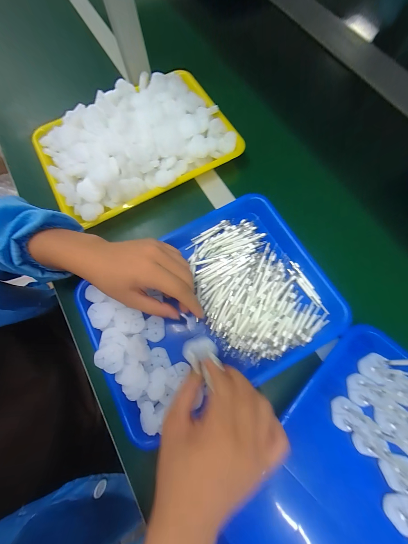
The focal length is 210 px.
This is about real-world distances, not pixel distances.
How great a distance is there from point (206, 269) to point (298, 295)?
0.145m

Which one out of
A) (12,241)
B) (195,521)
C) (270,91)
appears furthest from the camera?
(270,91)

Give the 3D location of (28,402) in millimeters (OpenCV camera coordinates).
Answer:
(-215, 163, 248)

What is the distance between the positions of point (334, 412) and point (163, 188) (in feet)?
1.336

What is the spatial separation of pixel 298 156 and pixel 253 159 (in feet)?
0.708

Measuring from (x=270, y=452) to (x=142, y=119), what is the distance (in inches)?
18.54

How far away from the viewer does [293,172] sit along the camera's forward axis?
108.2 centimetres

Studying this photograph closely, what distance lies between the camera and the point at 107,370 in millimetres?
261

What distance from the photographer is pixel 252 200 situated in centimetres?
34.7

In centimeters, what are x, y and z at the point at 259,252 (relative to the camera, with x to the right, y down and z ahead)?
(8.7, -2.8, 32.6)

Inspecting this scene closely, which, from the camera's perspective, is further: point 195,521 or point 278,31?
point 278,31

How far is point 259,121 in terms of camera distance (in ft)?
2.933

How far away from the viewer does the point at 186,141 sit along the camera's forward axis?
1.203 feet

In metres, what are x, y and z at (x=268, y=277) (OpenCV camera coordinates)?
(0.096, 0.010, 0.311)

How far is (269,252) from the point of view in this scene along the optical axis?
0.328m

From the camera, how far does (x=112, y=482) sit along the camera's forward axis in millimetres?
288

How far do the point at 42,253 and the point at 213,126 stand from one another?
1.119ft

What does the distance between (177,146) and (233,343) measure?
1.074 ft

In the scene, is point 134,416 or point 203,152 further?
point 203,152

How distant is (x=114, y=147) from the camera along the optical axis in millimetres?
347

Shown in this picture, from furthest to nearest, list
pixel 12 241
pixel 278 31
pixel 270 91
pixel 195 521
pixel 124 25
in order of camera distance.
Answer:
1. pixel 270 91
2. pixel 278 31
3. pixel 124 25
4. pixel 12 241
5. pixel 195 521

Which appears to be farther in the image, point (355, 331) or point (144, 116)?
point (144, 116)

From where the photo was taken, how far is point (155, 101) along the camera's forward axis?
370mm
